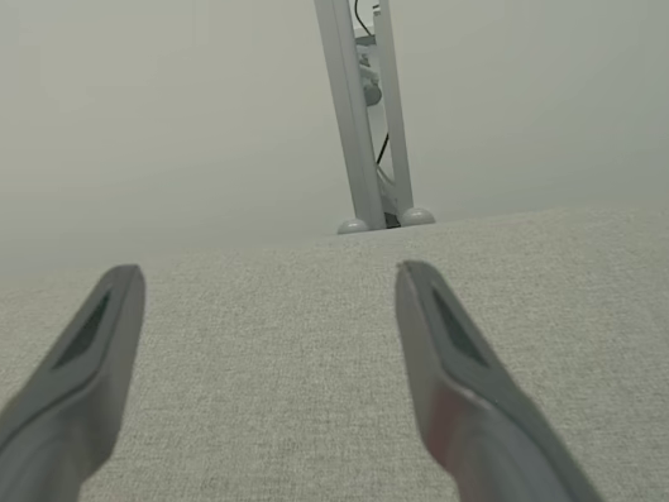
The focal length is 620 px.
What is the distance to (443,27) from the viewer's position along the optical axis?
64.9 centimetres

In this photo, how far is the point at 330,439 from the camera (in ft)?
0.849

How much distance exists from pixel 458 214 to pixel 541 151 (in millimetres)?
114

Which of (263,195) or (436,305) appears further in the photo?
(263,195)

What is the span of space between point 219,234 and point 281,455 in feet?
1.735

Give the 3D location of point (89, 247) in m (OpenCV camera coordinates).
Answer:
(-0.319, -0.005, 0.774)

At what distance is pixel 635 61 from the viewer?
656mm

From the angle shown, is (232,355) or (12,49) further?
(12,49)

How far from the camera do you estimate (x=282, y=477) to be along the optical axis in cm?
24.5

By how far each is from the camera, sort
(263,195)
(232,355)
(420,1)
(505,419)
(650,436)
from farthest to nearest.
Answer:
(263,195), (420,1), (232,355), (650,436), (505,419)

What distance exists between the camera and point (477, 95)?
2.236 feet

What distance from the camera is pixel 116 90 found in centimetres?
67.9

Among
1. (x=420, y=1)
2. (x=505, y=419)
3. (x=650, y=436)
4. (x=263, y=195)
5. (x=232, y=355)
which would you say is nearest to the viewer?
(x=505, y=419)

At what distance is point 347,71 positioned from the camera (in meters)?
0.674

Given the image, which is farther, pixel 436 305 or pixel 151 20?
pixel 151 20

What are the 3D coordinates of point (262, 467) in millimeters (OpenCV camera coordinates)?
(-30, 87, 251)

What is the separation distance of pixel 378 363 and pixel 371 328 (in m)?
0.032

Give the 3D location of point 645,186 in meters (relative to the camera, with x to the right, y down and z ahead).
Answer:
(0.337, -0.072, 0.719)

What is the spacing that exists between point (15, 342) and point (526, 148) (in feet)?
1.821

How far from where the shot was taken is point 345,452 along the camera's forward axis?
0.251 metres

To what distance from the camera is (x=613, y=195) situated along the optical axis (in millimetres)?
728

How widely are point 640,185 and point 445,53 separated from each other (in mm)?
261

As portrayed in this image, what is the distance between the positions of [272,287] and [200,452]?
13.9 centimetres
